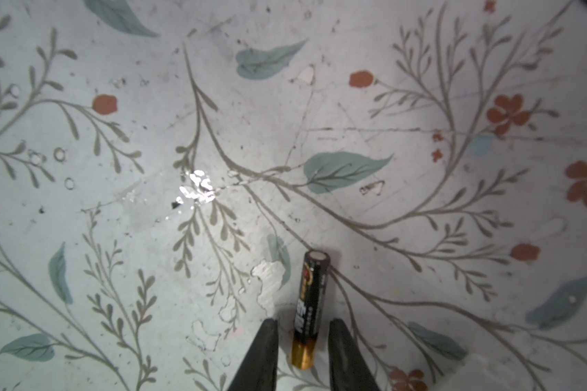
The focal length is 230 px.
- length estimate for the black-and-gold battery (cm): 4.5
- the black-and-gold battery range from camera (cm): 8.6
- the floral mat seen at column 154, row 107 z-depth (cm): 9.1
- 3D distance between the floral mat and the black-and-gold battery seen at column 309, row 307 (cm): 9.4
